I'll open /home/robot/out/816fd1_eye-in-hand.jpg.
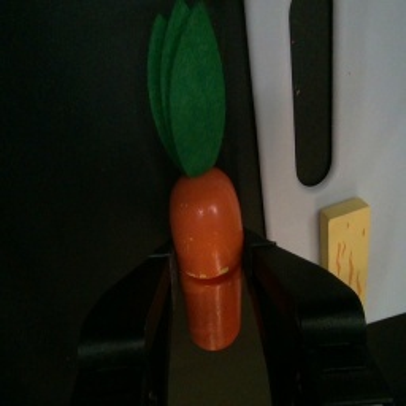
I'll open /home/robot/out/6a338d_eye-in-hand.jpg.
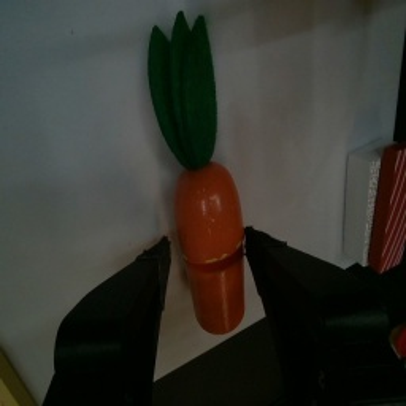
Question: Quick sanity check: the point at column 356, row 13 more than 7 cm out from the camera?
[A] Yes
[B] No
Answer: A

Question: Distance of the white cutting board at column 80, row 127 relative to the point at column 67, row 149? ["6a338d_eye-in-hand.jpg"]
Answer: 1 cm

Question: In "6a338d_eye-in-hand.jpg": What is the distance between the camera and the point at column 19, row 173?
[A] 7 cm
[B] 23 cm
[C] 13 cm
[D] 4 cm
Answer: C

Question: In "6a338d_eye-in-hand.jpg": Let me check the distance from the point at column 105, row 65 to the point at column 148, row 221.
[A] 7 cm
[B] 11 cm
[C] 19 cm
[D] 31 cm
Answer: A

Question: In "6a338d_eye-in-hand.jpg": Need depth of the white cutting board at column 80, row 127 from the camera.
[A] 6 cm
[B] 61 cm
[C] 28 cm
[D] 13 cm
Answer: D

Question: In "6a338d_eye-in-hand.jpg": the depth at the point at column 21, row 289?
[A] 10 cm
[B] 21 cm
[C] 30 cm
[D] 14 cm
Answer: D

